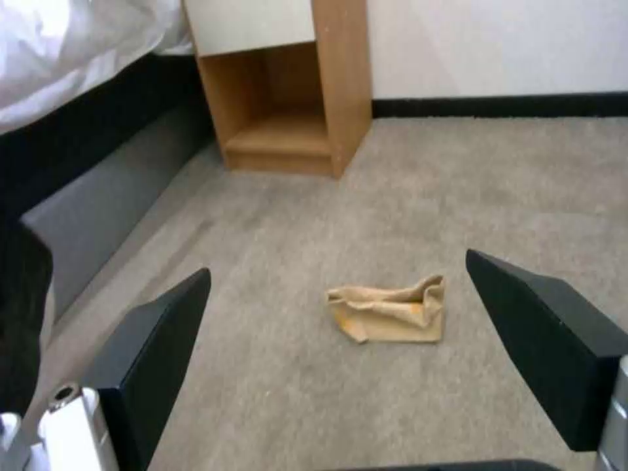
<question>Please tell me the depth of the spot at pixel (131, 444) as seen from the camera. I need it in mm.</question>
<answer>80 millimetres</answer>
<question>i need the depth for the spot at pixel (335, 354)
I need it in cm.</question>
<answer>53.0 centimetres</answer>
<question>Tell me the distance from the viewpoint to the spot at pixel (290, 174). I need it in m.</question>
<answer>0.963 metres</answer>
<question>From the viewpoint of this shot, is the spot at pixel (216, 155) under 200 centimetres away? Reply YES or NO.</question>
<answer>YES</answer>
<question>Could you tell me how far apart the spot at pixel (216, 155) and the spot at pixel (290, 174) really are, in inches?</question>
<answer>14.0 inches</answer>
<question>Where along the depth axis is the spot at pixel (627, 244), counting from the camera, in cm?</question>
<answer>55.7 centimetres</answer>
